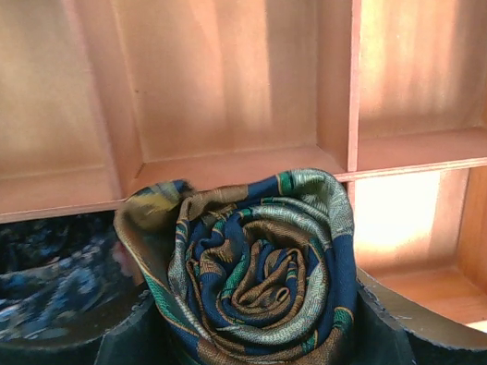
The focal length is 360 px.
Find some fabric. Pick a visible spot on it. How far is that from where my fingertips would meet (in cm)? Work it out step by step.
Where the fingertips would meet: pixel (261, 262), depth ≈ 14.9 cm
Fabric: pixel (218, 239), depth ≈ 10.8 cm
Ahead = object depth - fingertip depth = 10.8 - 14.9 = -4.1 cm
Right of the fingertips ≈ -1.2 cm
Down from the fingertips ≈ -1.2 cm
Distance = √(ahead² + right² + down²) = √((-4.1)² + (-1.2)² + (-1.2)²) = 4.4 cm
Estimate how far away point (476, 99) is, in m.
0.174
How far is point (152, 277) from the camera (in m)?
0.096
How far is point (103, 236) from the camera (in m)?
0.129
